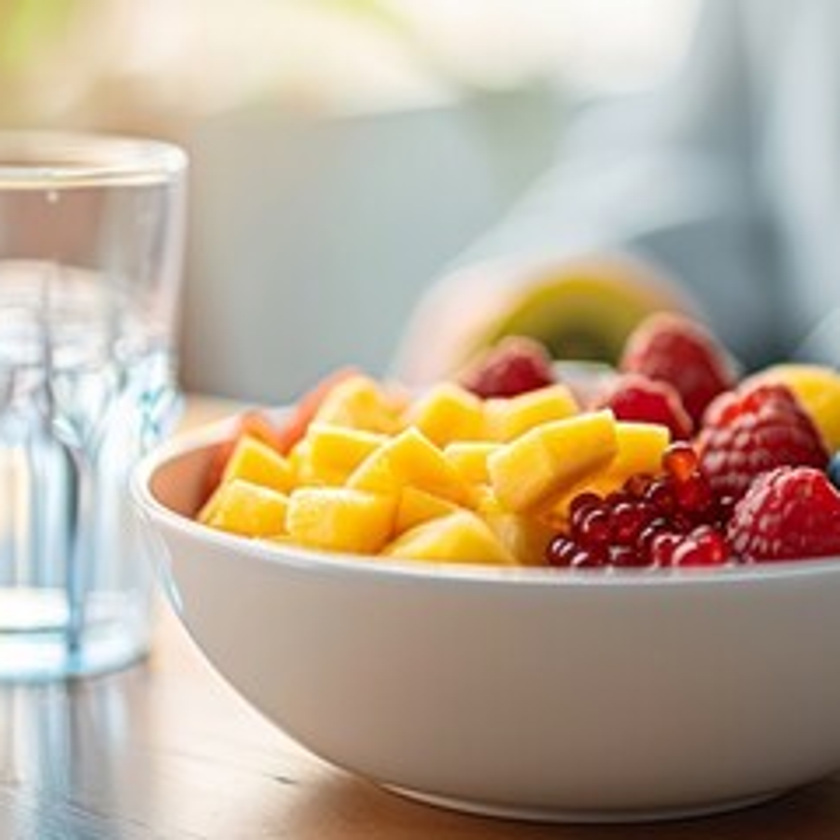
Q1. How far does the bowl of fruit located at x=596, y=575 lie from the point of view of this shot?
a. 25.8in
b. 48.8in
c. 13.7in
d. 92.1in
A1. a

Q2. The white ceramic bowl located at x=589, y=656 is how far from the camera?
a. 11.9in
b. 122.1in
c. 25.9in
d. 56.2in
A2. c

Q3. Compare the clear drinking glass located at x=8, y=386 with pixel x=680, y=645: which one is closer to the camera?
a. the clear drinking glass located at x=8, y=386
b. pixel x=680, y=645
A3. b

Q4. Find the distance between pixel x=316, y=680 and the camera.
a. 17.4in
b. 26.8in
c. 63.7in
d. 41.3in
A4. b

